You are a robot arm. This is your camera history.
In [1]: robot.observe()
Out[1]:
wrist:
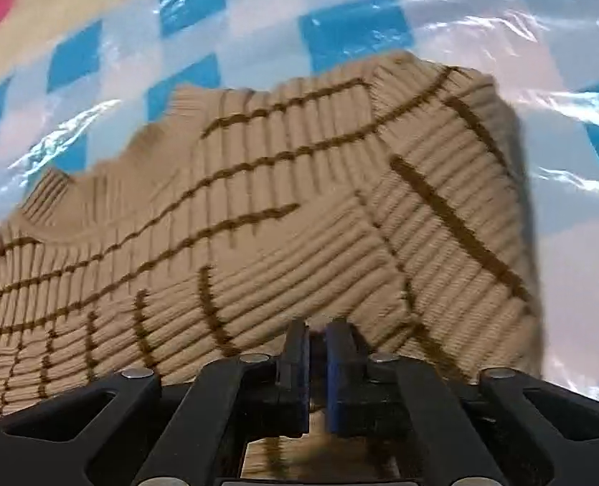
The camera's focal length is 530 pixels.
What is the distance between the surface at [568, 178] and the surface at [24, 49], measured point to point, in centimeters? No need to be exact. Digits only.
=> 59
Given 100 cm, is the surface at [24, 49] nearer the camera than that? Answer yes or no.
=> yes
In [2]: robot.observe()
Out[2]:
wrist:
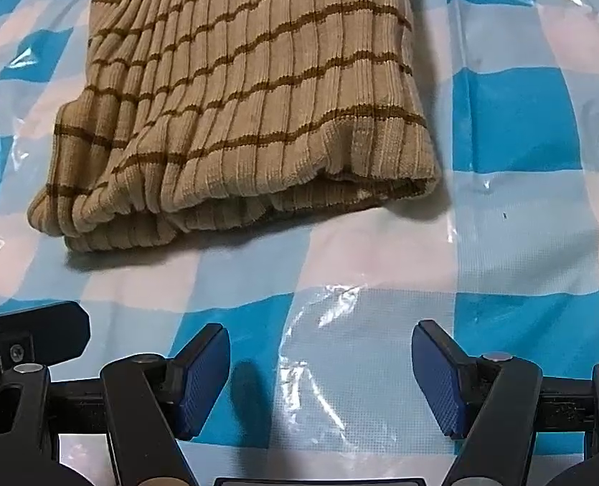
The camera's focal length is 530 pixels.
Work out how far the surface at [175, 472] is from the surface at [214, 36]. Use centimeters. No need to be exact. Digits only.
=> 21
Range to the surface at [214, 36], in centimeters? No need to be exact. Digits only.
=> 24
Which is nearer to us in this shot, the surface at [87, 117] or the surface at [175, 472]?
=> surface at [175, 472]
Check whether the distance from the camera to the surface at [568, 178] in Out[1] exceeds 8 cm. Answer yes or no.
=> yes
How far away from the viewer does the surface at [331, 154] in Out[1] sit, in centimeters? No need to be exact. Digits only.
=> 20
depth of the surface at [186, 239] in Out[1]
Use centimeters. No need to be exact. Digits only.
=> 22
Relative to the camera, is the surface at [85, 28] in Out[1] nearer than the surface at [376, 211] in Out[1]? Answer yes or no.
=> no
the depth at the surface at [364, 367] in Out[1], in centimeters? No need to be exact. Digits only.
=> 10
